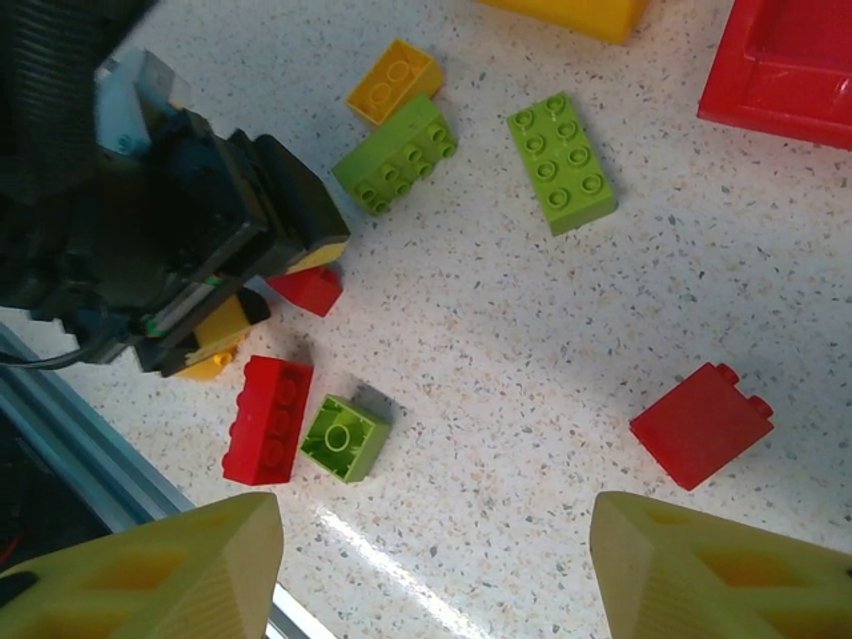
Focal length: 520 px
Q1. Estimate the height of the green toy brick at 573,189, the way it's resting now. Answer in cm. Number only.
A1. 2.3

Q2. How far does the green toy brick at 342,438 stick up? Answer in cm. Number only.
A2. 2.4

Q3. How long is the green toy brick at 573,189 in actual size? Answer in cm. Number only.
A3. 6.5

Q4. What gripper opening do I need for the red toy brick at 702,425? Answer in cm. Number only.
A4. 3.9

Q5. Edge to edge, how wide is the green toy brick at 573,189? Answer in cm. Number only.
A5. 3.0

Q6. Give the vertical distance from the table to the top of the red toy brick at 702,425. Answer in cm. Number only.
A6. 3.1

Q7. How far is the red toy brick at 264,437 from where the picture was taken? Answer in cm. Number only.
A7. 25.7

